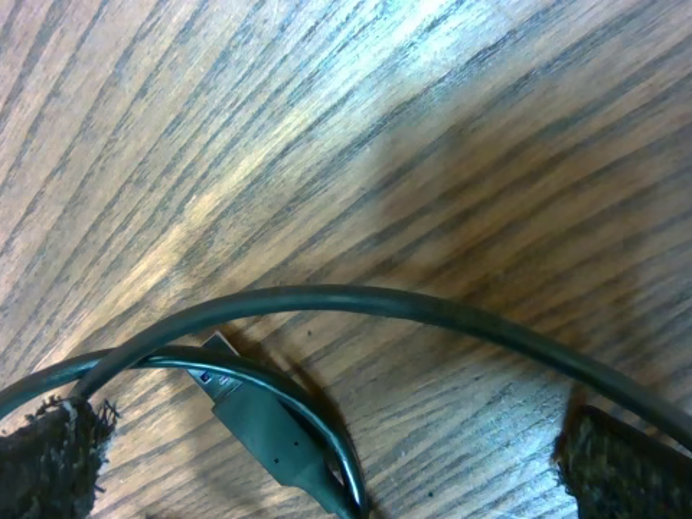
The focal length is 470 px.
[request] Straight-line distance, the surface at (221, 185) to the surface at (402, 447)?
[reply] about 73 mm
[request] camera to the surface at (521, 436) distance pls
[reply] about 101 mm
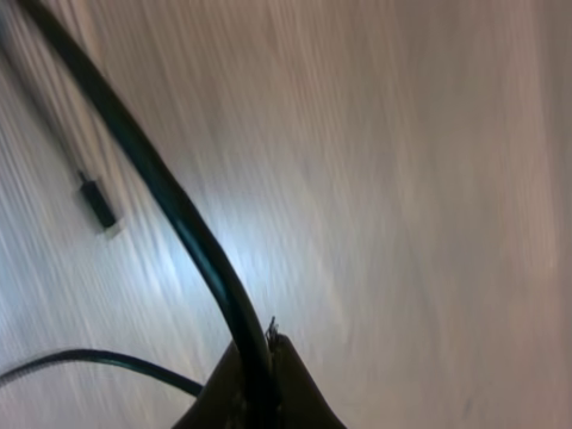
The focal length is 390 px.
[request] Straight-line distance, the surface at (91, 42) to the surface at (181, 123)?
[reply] about 76 mm
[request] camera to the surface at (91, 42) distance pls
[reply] about 244 mm
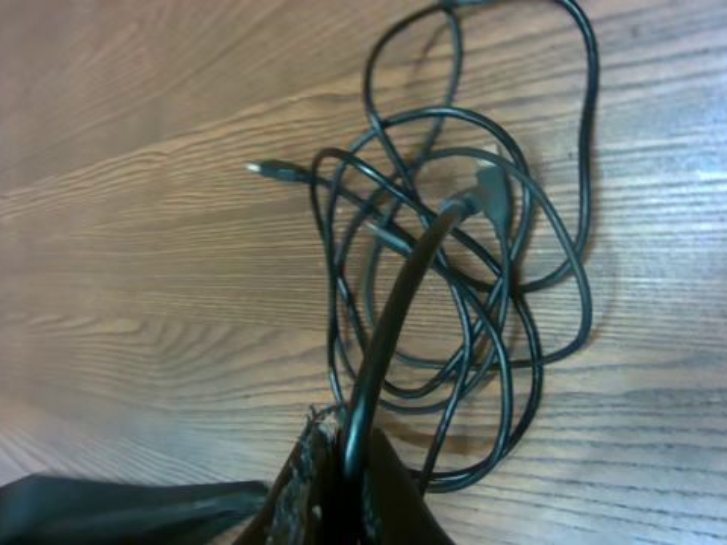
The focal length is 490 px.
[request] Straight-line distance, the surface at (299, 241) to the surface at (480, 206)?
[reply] about 133 mm
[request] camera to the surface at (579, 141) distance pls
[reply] about 232 mm
